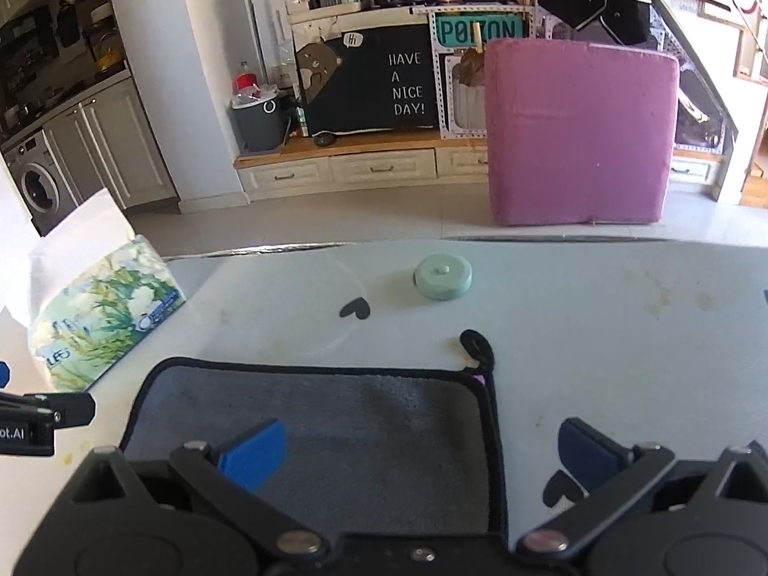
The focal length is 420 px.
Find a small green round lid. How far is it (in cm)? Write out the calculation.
Location: (443, 276)
Edges: (414, 277), (471, 277)
Size in the image = 471 - 414 = 57 px
Actual size ≈ 5.0 cm
Depth = focal length · actual size / size in the image = 420 · 5.0 / 57 = 36.8 cm
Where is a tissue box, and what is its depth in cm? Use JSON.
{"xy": [122, 296], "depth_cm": 32.6}
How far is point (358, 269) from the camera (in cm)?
40.3
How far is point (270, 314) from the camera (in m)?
0.373
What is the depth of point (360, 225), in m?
1.727
